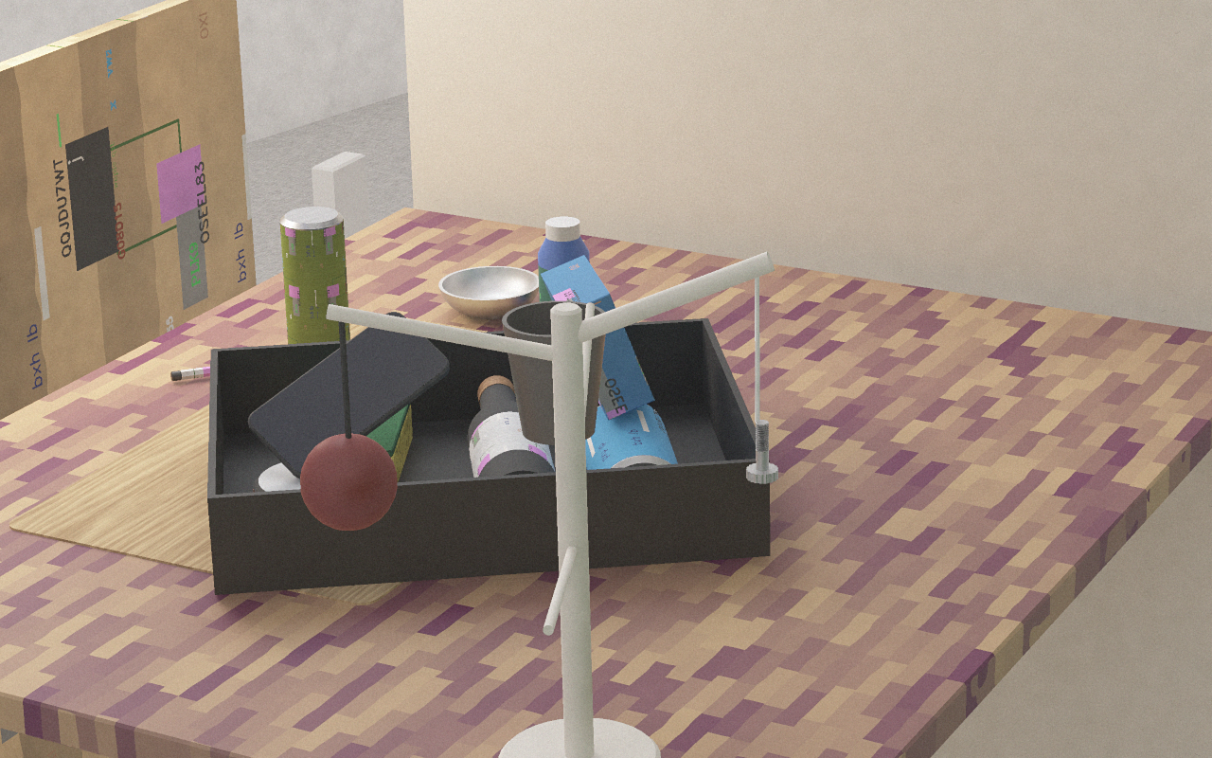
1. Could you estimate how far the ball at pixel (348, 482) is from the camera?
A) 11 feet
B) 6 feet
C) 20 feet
B
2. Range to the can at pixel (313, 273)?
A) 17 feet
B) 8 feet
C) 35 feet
B
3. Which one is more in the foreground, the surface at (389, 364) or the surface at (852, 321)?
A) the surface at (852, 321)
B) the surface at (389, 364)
B
